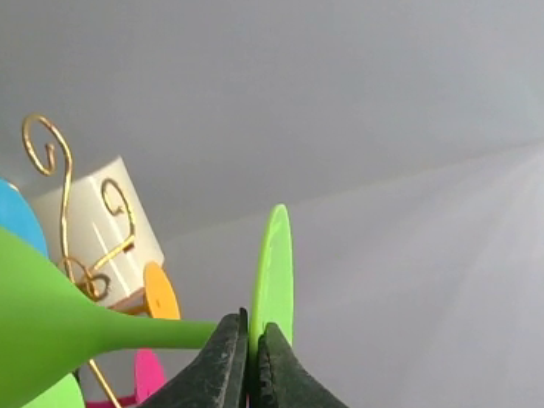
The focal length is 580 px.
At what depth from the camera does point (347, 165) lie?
1.093 m

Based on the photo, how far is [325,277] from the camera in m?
1.042

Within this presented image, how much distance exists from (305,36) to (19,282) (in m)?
0.764

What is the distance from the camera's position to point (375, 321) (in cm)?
96.2

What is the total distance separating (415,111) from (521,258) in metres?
0.303

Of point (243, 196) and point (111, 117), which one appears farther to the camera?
point (243, 196)

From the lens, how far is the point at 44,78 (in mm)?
847

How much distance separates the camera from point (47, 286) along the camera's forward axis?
16.6 cm

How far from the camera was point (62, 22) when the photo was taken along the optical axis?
78.6cm

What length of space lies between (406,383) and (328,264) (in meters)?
0.265

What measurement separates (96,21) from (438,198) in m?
0.654

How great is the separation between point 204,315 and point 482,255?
506 mm

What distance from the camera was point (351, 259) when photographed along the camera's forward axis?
1.048m

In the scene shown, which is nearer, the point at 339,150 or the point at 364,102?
the point at 364,102

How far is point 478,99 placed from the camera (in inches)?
39.48

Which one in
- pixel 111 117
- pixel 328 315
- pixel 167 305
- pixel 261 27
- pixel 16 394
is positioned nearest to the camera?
pixel 16 394

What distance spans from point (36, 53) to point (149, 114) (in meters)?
0.192

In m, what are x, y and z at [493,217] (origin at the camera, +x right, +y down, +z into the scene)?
(0.386, 0.024, 1.018)

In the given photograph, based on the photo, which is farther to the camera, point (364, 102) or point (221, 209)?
point (221, 209)

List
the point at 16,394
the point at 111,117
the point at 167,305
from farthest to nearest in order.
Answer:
the point at 111,117, the point at 167,305, the point at 16,394

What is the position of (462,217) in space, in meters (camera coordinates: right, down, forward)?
(0.338, 0.025, 1.036)

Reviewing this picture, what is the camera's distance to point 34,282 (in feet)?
0.539

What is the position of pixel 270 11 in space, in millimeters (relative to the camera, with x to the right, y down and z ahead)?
(-2, -265, 827)
